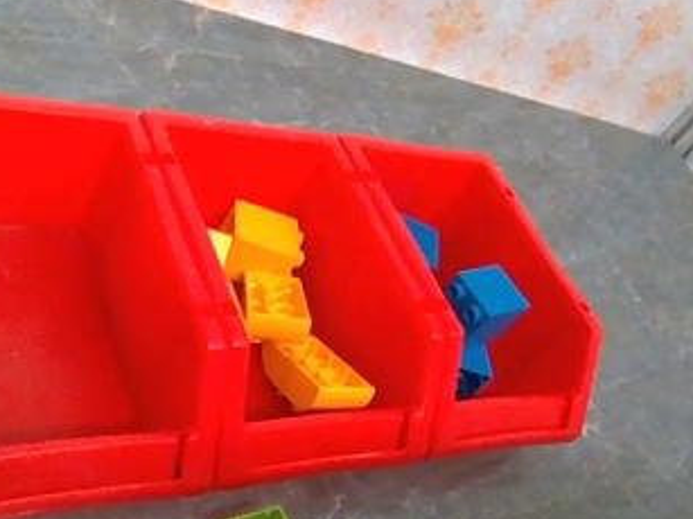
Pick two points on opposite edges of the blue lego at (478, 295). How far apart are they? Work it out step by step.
Physical span ≈ 4.1 cm
Edge pixels: (461, 272), (504, 329)
Span in the image = √((504 - 461)² + (329 - 272)²) = 71 px
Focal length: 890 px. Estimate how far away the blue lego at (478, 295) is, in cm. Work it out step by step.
Depth = focal length · physical span / span in the image = 890 · 4.1 / 71 = 51.4 cm
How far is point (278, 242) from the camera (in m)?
0.486
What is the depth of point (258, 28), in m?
0.696
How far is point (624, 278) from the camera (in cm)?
71.4
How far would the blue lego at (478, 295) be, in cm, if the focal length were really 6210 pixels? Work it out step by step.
Depth = focal length · physical span / span in the image = 6210 · 4.1 / 71 = 358.6 cm
